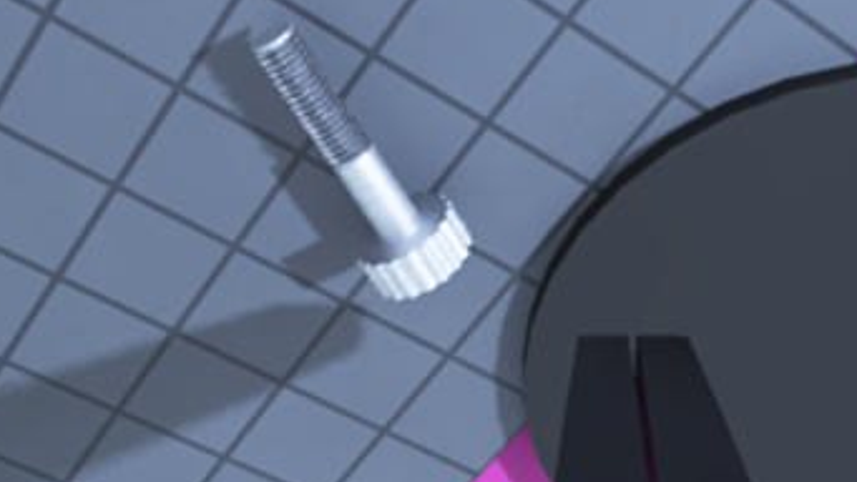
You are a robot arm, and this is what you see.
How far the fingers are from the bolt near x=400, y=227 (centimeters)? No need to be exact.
4 centimetres
